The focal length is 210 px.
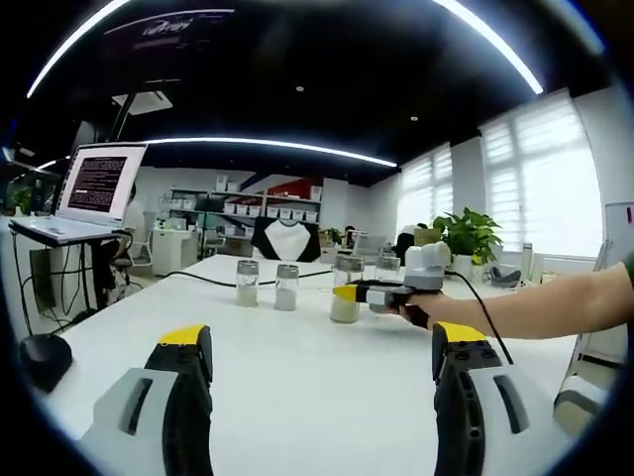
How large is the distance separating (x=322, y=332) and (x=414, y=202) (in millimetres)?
3929

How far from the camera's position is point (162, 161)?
4.10m

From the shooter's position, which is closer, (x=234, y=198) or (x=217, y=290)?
(x=217, y=290)

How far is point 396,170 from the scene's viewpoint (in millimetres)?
4385

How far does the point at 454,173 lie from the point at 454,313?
125.72 inches

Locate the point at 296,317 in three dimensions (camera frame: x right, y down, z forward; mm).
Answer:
(-49, 149, 360)

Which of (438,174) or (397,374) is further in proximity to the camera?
(438,174)

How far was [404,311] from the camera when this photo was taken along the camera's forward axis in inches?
11.54

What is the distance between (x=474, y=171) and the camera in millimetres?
2240

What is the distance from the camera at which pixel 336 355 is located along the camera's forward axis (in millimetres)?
240

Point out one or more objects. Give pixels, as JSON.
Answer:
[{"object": "mouse", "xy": [44, 357]}, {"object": "laptop", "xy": [94, 189]}]

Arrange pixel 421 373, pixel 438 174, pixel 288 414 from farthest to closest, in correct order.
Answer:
pixel 438 174, pixel 421 373, pixel 288 414

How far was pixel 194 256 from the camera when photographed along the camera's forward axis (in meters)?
3.52

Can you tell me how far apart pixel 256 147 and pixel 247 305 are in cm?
440.1

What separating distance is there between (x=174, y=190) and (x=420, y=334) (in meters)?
5.99

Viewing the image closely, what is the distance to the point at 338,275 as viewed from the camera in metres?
0.37

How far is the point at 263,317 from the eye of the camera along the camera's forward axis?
339mm

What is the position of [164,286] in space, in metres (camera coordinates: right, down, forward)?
(-0.378, 0.118, 0.381)
